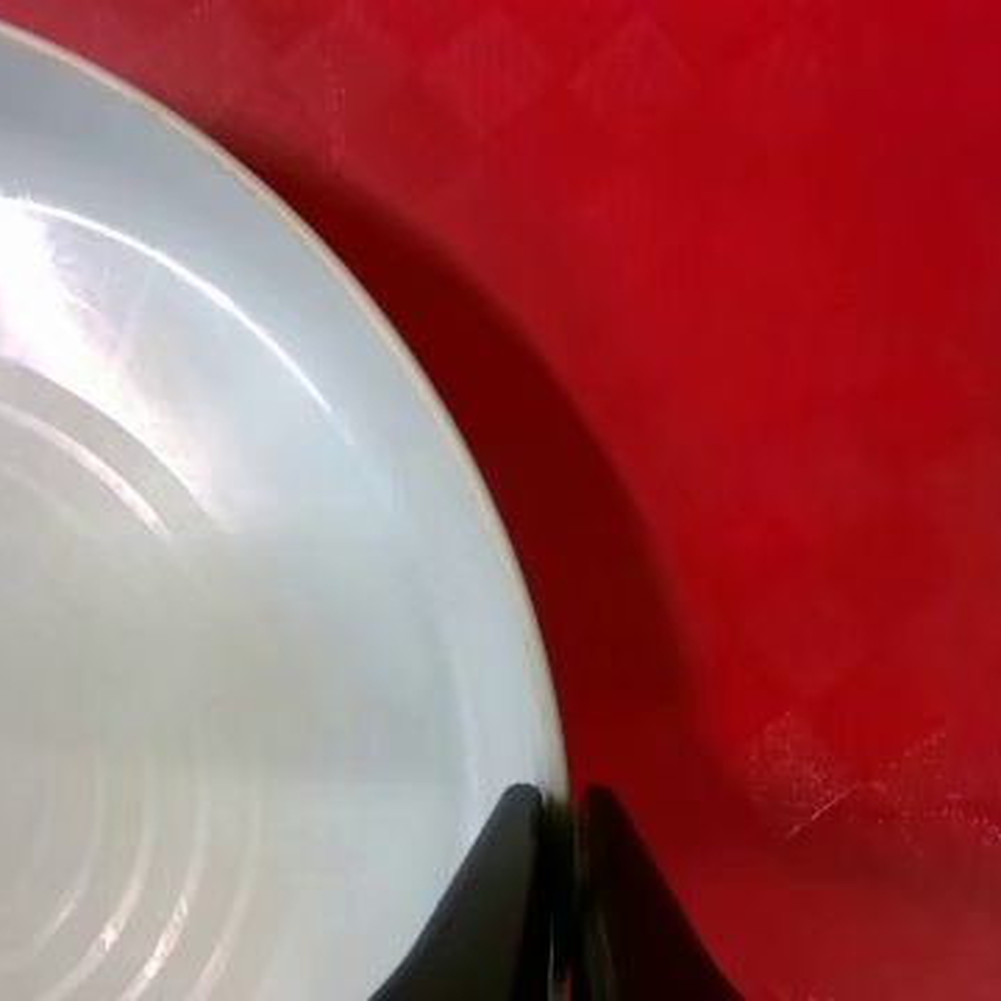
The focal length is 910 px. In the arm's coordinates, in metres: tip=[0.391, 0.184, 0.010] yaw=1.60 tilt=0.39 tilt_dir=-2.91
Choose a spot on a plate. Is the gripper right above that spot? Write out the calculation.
Plate: at (68, 557)
Where the gripper would land: (570, 768)
Offset right in the picture ~ -0.062 m
Offset up in the picture ~ 0.026 m
Picture right, in the arm's axes = (cos(yaw), sin(yaw)) = (cos(1.60), sin(1.60)) = (-0.029, 1.000)
Picture up, in the arm's axes = (-sin(yaw), cos(yaw)) = (-1.000, -0.029)
Move = offset right * picture right + offset up * picture up = -0.062 * (-0.029, 1.000) + 0.026 * (-1.000, -0.029) = (-0.024, -0.063) m
New position = tip + move = (0.391, 0.184) + (-0.024, -0.063) = (0.367, 0.121) m
Distance to move = sqrt((-0.024)**2 + (-0.063)**2) = 0.067 m
Lined up (within 0.02 m)? 0.067 >= 0.02, so no
